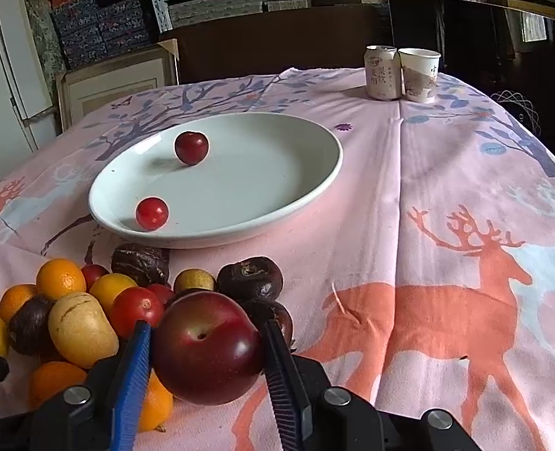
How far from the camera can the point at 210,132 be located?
0.437m

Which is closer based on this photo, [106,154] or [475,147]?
[475,147]

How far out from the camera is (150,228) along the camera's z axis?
293 millimetres

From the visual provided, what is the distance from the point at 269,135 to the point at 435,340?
309 millimetres

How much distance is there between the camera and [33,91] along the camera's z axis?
129.5 cm

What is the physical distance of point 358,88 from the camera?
2.057 ft

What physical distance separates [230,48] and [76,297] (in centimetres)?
135.3

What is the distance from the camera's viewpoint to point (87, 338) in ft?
0.485

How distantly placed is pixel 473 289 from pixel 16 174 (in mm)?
662

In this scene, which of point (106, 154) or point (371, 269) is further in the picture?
point (106, 154)

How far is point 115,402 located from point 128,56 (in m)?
1.589

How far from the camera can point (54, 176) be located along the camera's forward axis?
0.451 m

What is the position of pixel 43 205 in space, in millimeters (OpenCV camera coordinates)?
(-304, -29, 387)

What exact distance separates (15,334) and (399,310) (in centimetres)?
23.1

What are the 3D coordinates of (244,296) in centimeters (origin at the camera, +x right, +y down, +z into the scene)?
(-2.0, 4.3, 21.2)

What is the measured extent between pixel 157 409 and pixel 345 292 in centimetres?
13.8

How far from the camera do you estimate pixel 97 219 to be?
0.899 ft

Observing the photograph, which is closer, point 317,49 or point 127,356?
point 127,356

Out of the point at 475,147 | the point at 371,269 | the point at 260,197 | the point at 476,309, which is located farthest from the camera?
the point at 475,147

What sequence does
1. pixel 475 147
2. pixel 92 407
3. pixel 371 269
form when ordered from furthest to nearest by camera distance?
pixel 475 147 → pixel 371 269 → pixel 92 407

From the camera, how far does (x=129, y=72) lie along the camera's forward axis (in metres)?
1.323

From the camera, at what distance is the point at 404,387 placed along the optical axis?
6.45 inches

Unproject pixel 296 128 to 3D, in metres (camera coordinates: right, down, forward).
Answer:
(0.024, -0.113, 0.402)
